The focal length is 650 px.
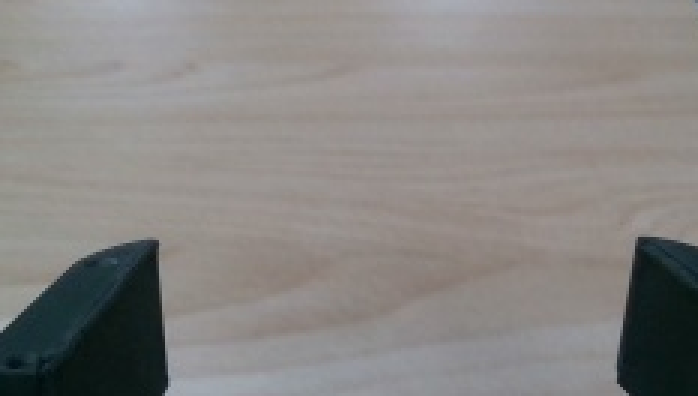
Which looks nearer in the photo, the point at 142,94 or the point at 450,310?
the point at 450,310

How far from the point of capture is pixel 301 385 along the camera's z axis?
0.18 m

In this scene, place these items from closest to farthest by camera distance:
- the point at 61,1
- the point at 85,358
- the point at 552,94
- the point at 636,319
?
the point at 85,358 → the point at 636,319 → the point at 552,94 → the point at 61,1

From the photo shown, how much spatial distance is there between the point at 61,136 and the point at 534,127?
0.18 m

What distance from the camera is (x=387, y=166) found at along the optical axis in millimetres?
235

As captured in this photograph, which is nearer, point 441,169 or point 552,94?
point 441,169

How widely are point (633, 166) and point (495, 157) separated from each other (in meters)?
0.05

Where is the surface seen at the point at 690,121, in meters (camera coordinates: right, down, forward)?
(0.127, -0.028, 0.245)

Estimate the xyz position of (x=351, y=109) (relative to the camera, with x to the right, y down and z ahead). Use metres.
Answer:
(0.001, -0.034, 0.256)

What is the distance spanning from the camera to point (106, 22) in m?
0.30

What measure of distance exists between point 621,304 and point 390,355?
7.2 cm

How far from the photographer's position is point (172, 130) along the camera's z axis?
252 mm

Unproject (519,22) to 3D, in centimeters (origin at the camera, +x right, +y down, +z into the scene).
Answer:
(7.4, -7.6, 29.0)

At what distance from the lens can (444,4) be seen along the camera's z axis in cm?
30.2

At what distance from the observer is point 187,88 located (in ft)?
0.88

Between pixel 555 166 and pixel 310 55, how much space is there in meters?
0.11

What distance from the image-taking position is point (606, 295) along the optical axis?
0.646 feet

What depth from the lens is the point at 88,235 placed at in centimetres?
21.9

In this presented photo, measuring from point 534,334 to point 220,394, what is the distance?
92mm

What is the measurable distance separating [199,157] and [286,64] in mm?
61

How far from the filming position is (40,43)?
295 mm

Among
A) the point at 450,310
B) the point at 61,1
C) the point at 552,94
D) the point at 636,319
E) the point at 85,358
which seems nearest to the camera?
the point at 85,358

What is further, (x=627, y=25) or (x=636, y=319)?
(x=627, y=25)
